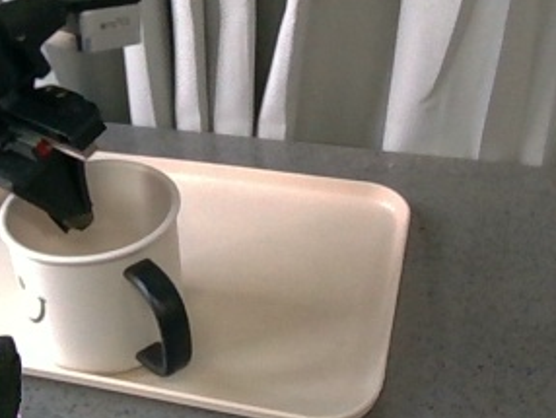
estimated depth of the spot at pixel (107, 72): 688 millimeters
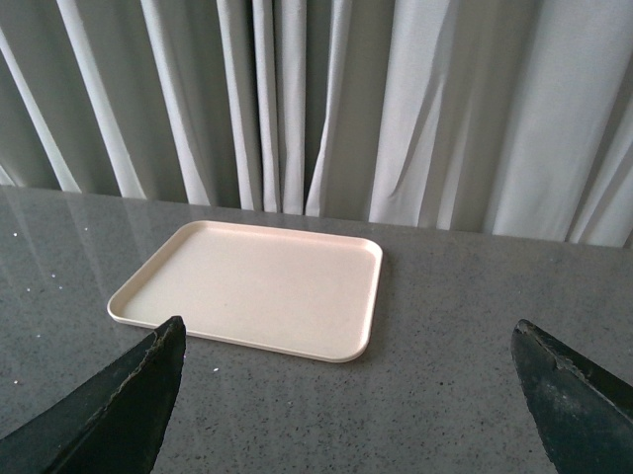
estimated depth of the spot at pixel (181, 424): 344 millimeters
